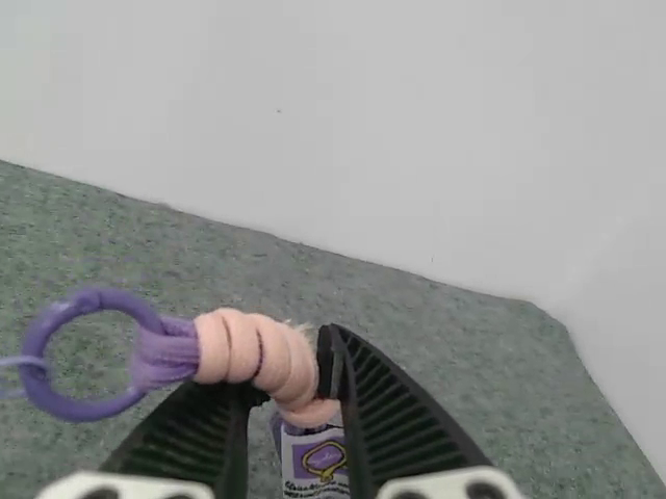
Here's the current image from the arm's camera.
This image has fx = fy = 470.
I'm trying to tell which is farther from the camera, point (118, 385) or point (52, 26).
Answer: point (52, 26)
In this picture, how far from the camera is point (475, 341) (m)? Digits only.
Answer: 0.485
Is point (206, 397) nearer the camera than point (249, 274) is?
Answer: yes
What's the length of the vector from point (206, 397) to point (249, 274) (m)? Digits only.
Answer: 0.333
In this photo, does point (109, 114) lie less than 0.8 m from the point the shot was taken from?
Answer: yes
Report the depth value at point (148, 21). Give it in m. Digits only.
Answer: 0.372
